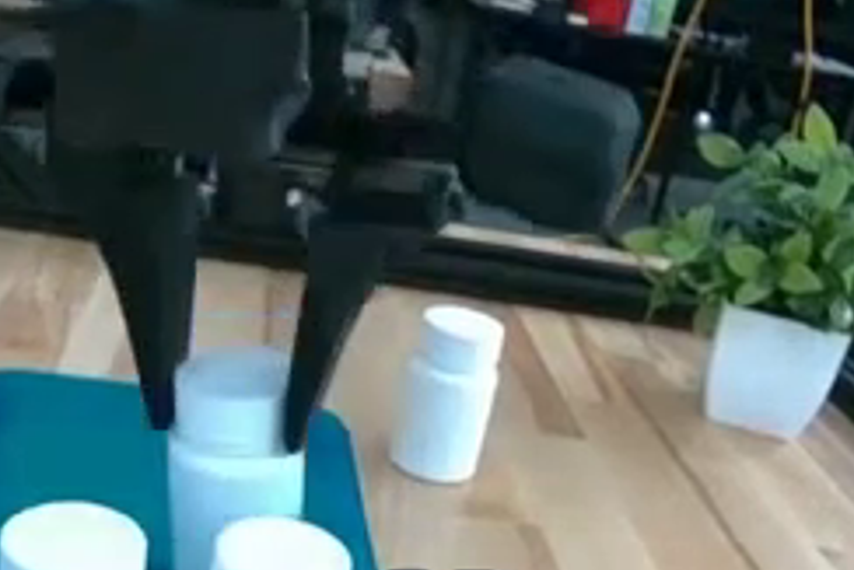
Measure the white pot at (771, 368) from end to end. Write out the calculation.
Actual size ≈ 6.0 cm
Endpoints: (711, 361), (827, 390)
Size in pixels = √((827 − 711)² + (390 − 361)²) = 120 px
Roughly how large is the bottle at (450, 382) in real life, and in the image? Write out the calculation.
Actual size ≈ 7.6 cm
Endpoints: (430, 481), (465, 309)
Size in pixels = √((465 − 430)² + (481 − 309)²) = 176 px
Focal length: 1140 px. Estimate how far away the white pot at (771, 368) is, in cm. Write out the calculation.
Distance = focal length × actual size / size in pixels = 1140 × 6.0 / 120 = 57.0 cm
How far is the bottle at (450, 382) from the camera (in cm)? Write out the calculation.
Distance = focal length × actual size / size in pixels = 1140 × 7.6 / 176 = 49.2 cm
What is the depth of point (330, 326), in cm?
30.5
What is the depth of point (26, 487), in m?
0.38
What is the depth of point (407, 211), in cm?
28.8
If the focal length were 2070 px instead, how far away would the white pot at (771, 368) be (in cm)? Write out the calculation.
Distance = focal length × actual size / size in pixels = 2070 × 6.0 / 120 = 103.5 cm
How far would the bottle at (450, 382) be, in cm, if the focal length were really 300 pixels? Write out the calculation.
Distance = focal length × actual size / size in pixels = 300 × 7.6 / 176 = 13.0 cm
